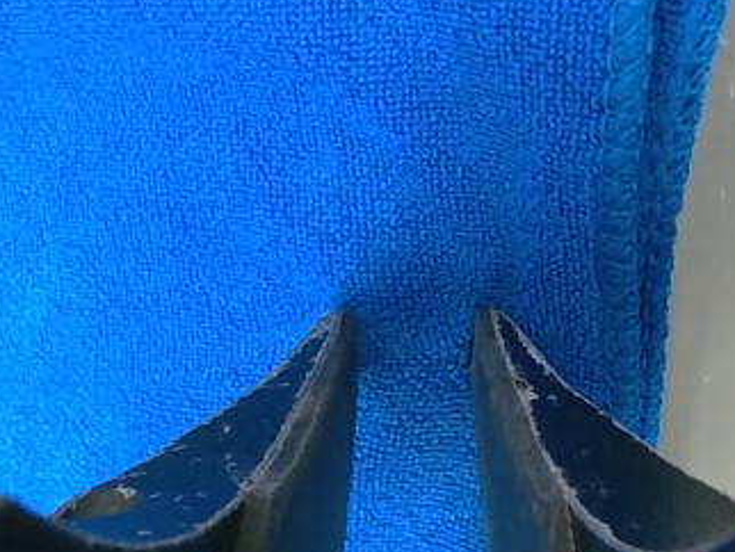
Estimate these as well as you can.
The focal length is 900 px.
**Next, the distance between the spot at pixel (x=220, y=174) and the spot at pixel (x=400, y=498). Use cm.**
Around 6.3 cm

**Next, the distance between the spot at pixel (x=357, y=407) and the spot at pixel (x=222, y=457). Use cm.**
Around 6.6 cm

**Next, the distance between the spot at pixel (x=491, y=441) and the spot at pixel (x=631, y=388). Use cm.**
Around 3.1 cm

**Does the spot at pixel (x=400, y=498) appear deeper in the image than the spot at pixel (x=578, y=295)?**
Yes

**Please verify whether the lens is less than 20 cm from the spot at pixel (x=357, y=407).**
Yes

